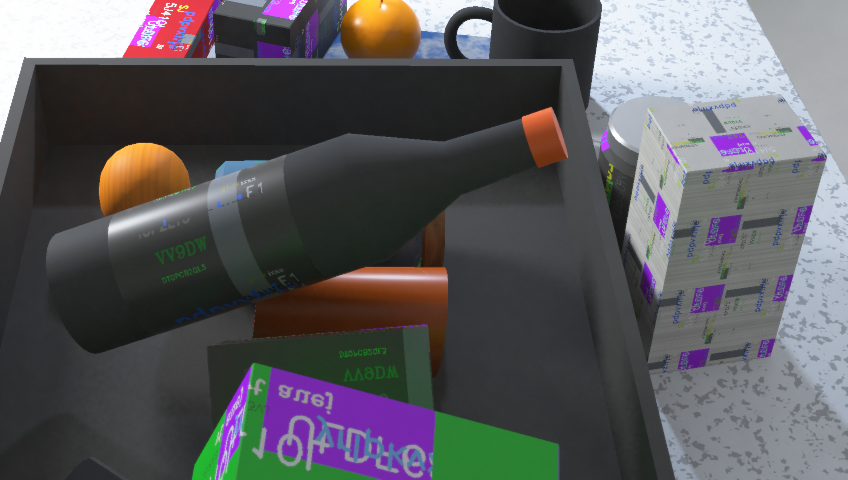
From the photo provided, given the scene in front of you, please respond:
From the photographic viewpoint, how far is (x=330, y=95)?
1.054 m

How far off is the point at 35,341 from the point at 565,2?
491 mm

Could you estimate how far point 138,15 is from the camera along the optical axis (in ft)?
3.988

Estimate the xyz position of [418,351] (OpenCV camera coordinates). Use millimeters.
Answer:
(-3, 60, 767)

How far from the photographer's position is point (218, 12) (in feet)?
3.555

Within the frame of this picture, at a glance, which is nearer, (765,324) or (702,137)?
(702,137)

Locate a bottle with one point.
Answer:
[274,228]

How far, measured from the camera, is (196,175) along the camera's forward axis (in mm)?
1048

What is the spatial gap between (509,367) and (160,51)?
0.398m

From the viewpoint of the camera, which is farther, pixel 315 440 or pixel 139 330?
pixel 139 330

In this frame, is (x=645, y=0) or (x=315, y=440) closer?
(x=315, y=440)

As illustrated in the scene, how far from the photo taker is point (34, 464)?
32.91 inches

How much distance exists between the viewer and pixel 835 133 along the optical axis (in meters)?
2.607

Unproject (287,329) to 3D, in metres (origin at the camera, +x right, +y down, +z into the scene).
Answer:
(-0.082, 0.054, 0.857)

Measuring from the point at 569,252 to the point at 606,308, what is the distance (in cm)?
11.7

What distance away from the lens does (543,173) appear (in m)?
1.068

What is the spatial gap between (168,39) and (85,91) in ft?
0.352

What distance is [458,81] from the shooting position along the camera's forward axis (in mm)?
1052
